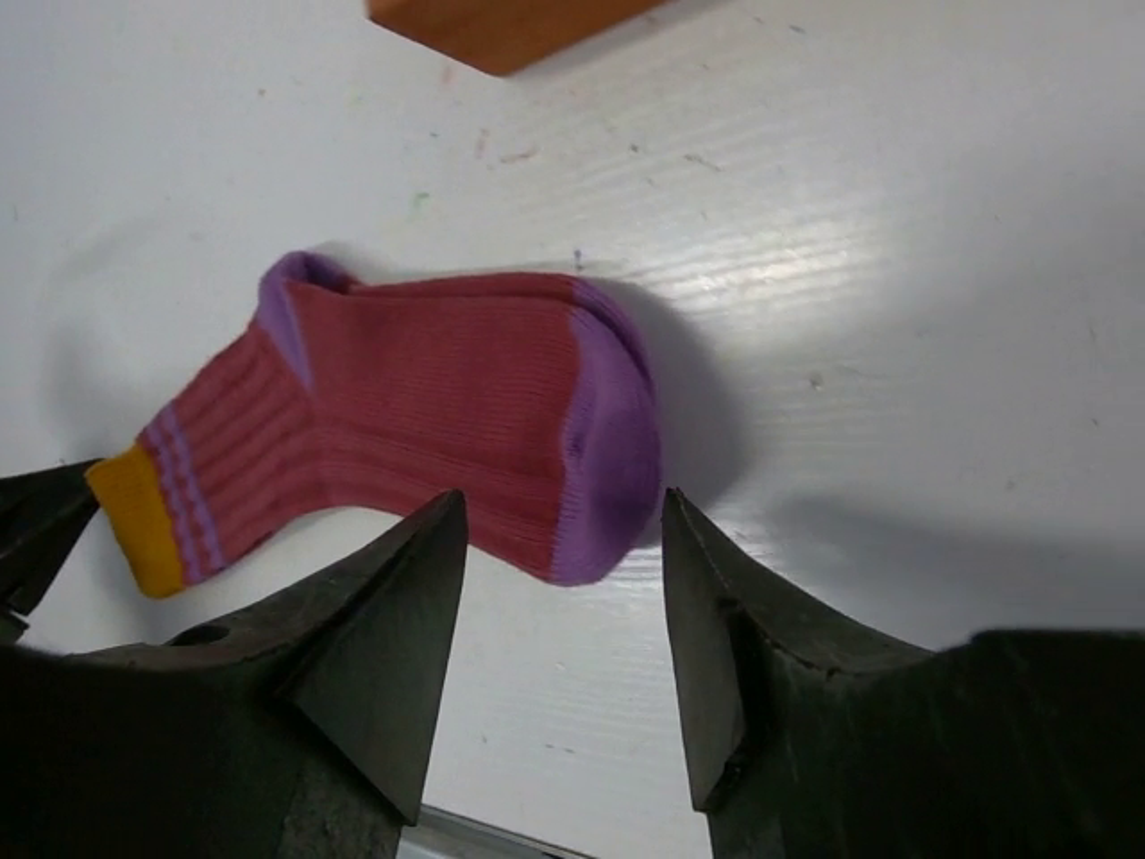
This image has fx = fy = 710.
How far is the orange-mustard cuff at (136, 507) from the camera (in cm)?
35.3
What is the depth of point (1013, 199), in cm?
13.7
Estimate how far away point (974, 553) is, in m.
0.148
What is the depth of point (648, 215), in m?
0.184
